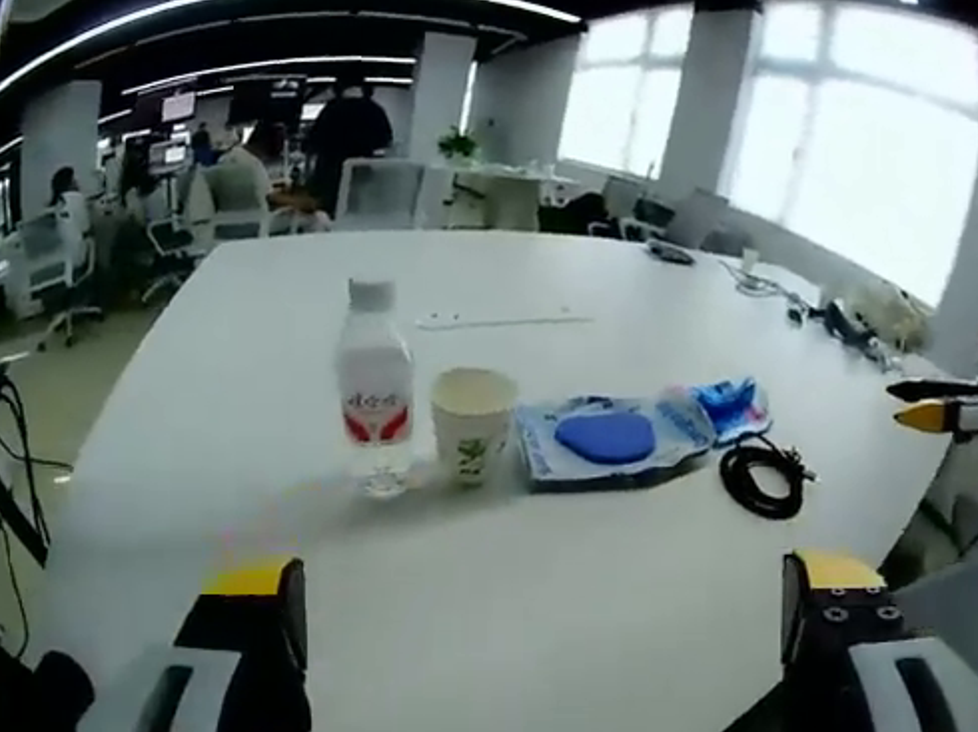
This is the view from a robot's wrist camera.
[request] the paper cup how wide
[reply] 6.0cm.
[request] how far is it the big white table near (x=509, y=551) to the office near (x=208, y=190)
[reply] 268.5cm.
[request] wondering how long the paper cup is
[reply] 9.8cm.
[request] Of the blue packet and the office, which lies nearer to the camera?
[reply] The blue packet.
[request] From where this photo was taken, how far away is the paper cup?
[reply] 31.2cm.
